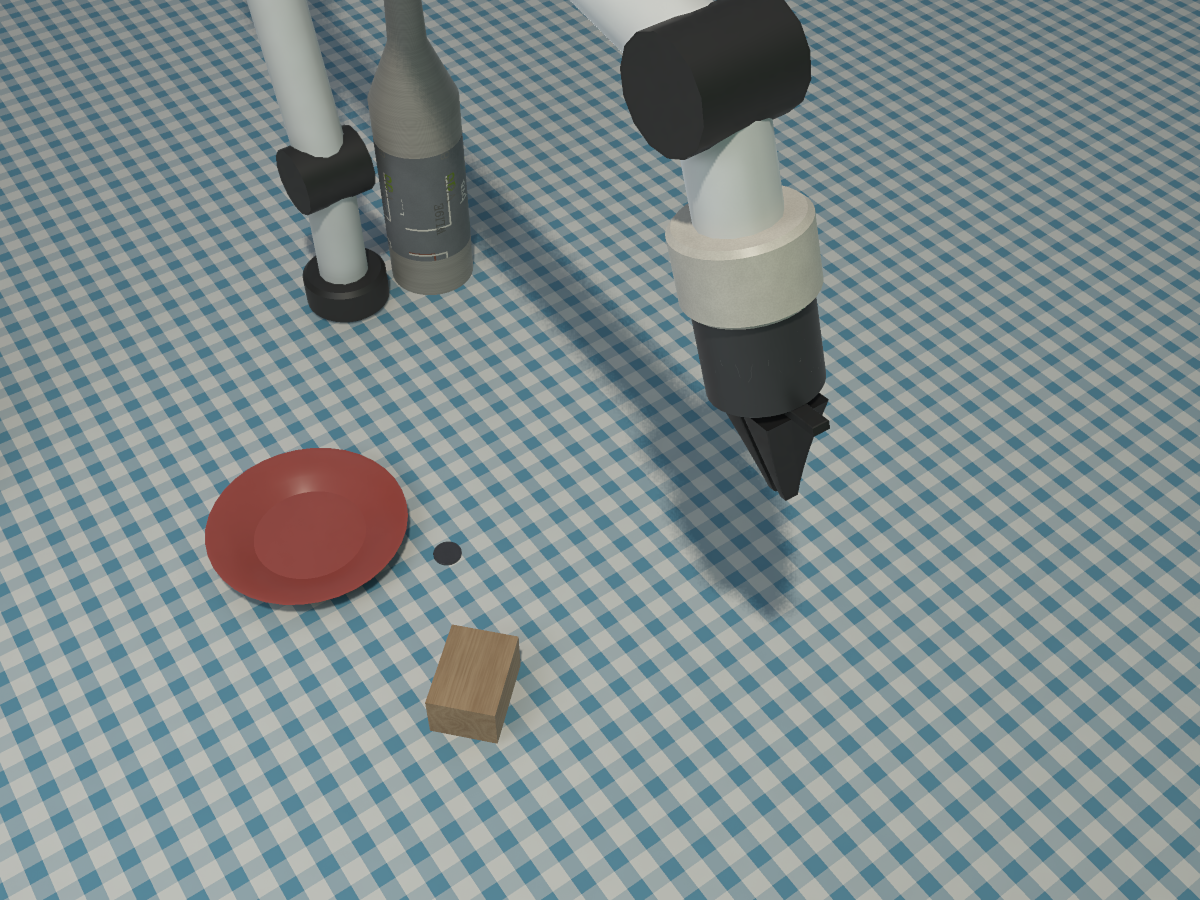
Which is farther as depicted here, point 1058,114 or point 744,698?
point 1058,114

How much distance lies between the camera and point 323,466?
3.309ft

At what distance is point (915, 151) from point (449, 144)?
53.2cm

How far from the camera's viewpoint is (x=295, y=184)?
3.415 ft

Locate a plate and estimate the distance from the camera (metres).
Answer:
(306,526), 0.979 metres

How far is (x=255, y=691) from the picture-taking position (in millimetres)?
886

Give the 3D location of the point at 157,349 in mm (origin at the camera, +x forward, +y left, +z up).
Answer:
(1114, 390, 89)

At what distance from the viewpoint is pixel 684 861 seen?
80.7cm

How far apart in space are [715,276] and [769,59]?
0.322 feet

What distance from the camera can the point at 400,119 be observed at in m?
1.027

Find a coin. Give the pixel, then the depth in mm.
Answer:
[447, 553], 966 mm

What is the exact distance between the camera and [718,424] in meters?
1.062

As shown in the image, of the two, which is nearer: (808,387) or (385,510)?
(808,387)

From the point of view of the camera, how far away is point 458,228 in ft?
3.701

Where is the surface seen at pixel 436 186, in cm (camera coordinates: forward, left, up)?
(108.0, 14.0, 22.5)

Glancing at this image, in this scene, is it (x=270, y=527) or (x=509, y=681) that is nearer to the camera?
(x=509, y=681)

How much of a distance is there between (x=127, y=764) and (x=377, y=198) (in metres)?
0.628

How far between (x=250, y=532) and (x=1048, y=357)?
0.698 meters

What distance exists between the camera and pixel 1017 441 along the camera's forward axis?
1053mm
